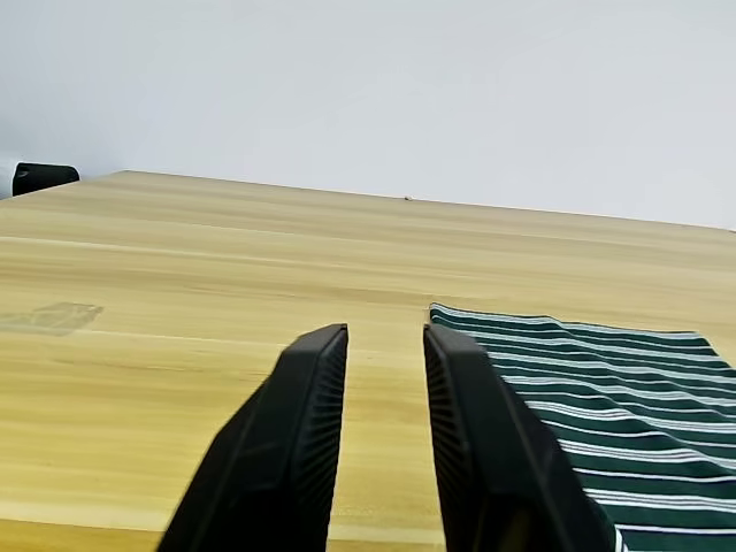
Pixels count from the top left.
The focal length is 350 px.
**Question:** Say how far pixel (432, 262) is from pixel (109, 250). Measure in inches. Don't use digits.
**Answer:** Sixteen inches

**Question:** Say how far pixel (530, 324) is from pixel (139, 372). Measure in inches. Don't use digits.
**Answer:** Fourteen inches

**Question:** Is it pixel (437, 253) or pixel (530, 324) that's closer to the camera?
**Answer:** Pixel (530, 324)

**Question:** farther from camera: pixel (432, 262) or pixel (139, 372)?
**Answer:** Pixel (432, 262)

**Question:** how far pixel (437, 253) from pixel (198, 183)
Measure in inches. Don't use digits.
**Answer:** Twenty-one inches

**Question:** Depth estimate for pixel (109, 250), please. Measure in inches. Don't use digits.
**Answer:** Seventeen inches

**Question:** What's the depth of pixel (63, 367) in this frame (inches)? Don't use digits.
**Answer:** Ten inches

**Question:** What is the distance between the camera and pixel (198, 183) (inches)? Don't use digits.
**Answer:** Twenty-nine inches

